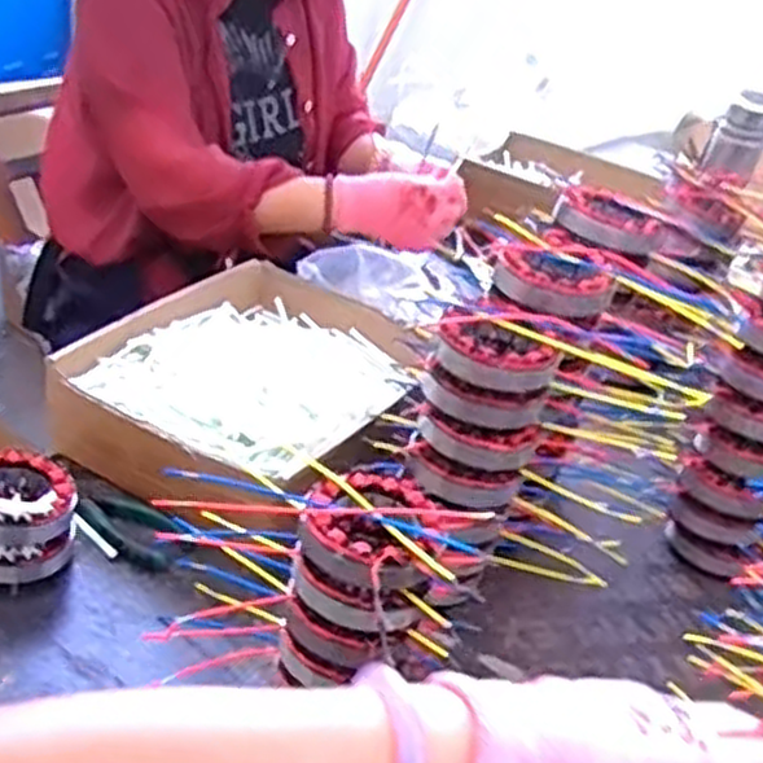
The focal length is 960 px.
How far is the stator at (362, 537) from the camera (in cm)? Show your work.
Opposite edges: (303, 515), (435, 514)
Physical size ≈ 8.0 cm
Size in the image = √((435 − 303)² + (515 − 514)²) = 132 px
Distance = focal length × physical size ÷ size in the image = 960 × 8.0 ÷ 132 = 58.2 cm
